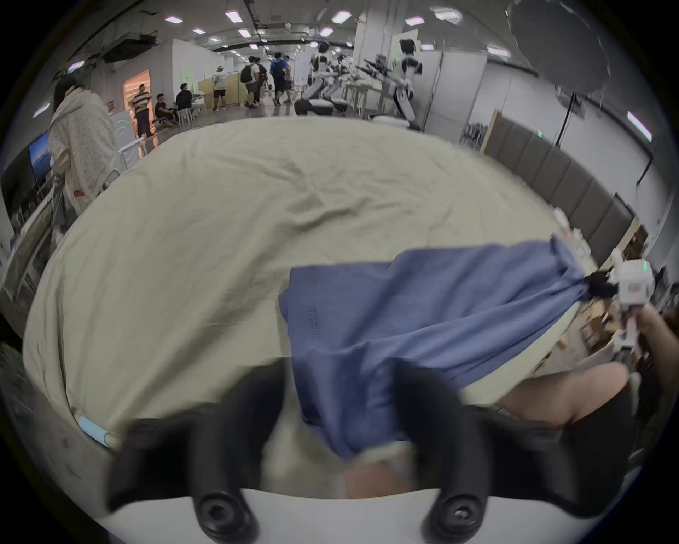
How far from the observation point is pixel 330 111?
293.6 cm

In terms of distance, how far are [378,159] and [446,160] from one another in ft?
1.098

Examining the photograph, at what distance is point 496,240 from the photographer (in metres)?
0.271

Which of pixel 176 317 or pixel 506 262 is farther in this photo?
pixel 506 262

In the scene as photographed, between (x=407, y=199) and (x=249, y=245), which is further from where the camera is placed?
(x=407, y=199)

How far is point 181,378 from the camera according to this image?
101mm

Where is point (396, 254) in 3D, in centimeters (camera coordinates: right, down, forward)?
(5.9, -1.9, 20.6)

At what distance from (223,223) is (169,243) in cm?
7.2

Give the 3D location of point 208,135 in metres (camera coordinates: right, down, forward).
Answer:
(-0.469, -0.487, 0.502)

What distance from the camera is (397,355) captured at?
0.113m

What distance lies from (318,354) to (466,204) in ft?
1.287

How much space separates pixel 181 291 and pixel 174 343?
5.0cm

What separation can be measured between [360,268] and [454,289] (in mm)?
102

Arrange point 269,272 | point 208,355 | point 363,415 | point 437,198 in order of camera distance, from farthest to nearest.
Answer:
point 437,198 > point 269,272 > point 208,355 > point 363,415

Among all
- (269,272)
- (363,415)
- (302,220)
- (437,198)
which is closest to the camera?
(363,415)

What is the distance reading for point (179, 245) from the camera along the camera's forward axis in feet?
0.580

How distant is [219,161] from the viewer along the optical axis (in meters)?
0.328

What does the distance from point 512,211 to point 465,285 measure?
43.0 cm

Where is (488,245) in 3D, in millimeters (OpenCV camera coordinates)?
(223, -41, 246)

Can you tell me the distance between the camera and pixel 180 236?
0.608 ft

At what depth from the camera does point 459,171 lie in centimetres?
49.5

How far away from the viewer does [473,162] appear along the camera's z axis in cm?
68.4

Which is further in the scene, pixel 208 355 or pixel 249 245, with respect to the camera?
pixel 249 245
